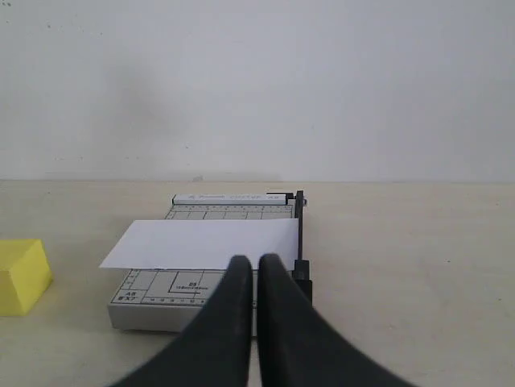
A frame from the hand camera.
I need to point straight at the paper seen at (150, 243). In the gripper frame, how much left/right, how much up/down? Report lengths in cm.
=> left 12.3 cm; down 17.2 cm
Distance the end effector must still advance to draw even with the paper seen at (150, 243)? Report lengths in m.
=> 0.321 m
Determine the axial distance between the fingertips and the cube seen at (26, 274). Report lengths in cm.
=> 26.9 cm
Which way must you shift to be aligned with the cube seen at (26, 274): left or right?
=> left
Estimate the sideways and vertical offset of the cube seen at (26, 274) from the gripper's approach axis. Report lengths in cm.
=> left 24.5 cm; down 17.8 cm
